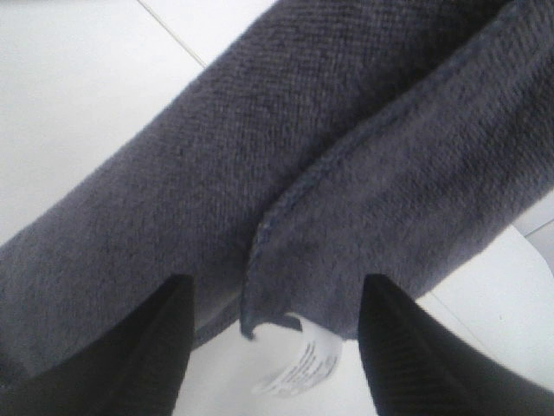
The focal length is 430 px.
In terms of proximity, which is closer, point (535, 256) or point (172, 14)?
point (172, 14)

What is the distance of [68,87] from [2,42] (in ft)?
0.13

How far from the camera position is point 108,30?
1.053 feet

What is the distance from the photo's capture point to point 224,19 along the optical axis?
49.8 cm

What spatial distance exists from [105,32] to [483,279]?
501 mm

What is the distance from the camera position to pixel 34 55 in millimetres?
252

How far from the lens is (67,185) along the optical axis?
0.21m

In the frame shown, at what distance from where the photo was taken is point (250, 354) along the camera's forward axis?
0.22 meters

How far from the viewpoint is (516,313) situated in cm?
55.3

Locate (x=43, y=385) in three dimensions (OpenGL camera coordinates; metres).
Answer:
(-0.036, -0.030, -0.068)

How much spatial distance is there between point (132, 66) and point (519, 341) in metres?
0.50

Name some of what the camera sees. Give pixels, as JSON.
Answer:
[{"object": "towel", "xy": [286, 173]}]

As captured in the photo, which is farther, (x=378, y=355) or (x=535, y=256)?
(x=535, y=256)

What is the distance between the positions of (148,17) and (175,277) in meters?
0.33

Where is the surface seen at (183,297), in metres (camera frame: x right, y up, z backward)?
(-0.022, -0.025, -0.104)

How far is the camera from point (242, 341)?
226 millimetres

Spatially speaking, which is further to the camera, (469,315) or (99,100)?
(469,315)

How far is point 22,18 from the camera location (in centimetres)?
26.5
